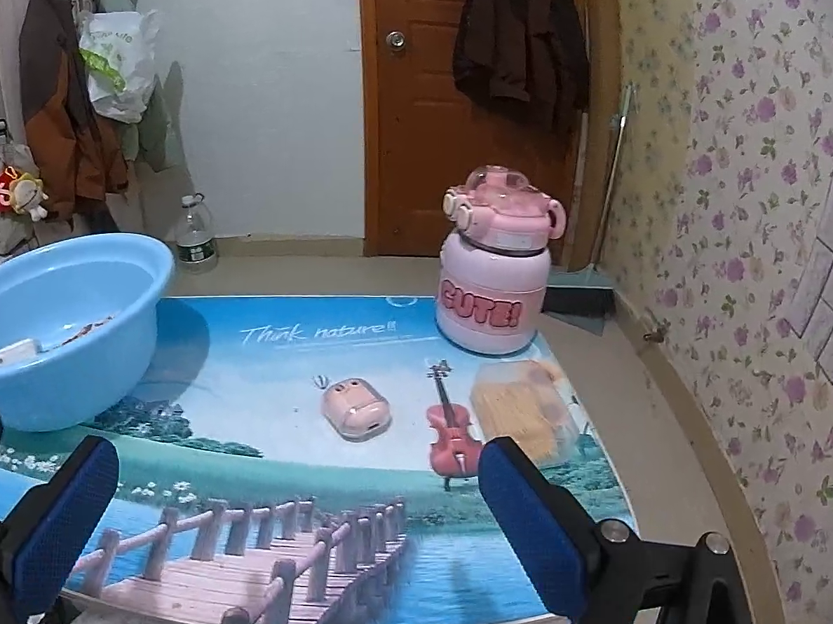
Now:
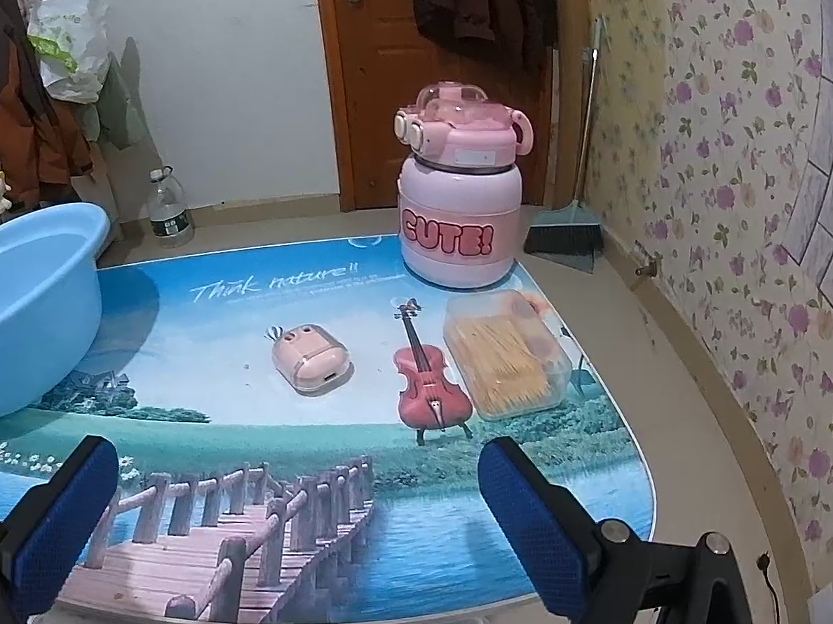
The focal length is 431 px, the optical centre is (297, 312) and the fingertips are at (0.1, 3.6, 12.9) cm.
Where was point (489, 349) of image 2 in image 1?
[508, 412]
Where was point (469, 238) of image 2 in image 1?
[500, 312]
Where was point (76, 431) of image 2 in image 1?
[130, 453]
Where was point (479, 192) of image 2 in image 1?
[513, 271]
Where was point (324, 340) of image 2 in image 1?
[370, 394]
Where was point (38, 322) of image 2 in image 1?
[102, 350]
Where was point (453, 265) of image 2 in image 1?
[482, 334]
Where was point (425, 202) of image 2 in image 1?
[465, 277]
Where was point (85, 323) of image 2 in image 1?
[141, 352]
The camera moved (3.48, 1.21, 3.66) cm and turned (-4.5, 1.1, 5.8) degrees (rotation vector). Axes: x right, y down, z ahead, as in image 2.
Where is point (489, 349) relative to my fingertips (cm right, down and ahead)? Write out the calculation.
Match in image 1: (508, 412)
Lens distortion: too large to triangulate
Depth by eye ≈ 27.0 cm
Right of the camera ≈ 12.9 cm
Down from the camera ≈ 2.5 cm
From the fingertips = (right, down, depth) - fingertips = (12.9, 2.5, 27.0) - (0.1, 3.6, 12.9) = (12.8, -1.1, 14.1) cm
If I closed now, would that point be between the fingertips? no
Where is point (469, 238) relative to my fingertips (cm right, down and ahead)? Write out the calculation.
Match in image 1: (500, 312)
Lens distortion: too large to triangulate
Depth by eye ≈ 30.9 cm
Right of the camera ≈ 13.2 cm
Down from the camera ≈ -5.7 cm
From the fingertips = (right, down, depth) - fingertips = (13.2, -5.7, 30.9) - (0.1, 3.6, 12.9) = (13.1, -9.3, 18.0) cm
If I closed now, would that point be between the fingertips? no
